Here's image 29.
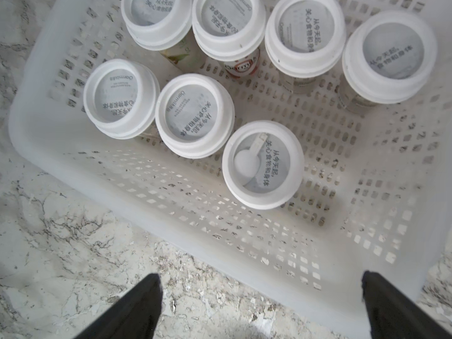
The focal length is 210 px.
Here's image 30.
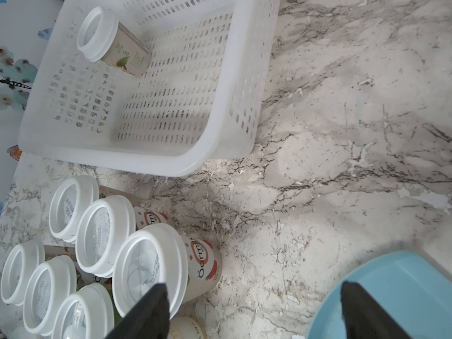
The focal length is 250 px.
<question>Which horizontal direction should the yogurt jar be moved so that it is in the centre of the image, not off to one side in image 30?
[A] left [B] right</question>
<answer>B</answer>
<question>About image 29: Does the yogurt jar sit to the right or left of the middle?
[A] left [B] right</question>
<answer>B</answer>
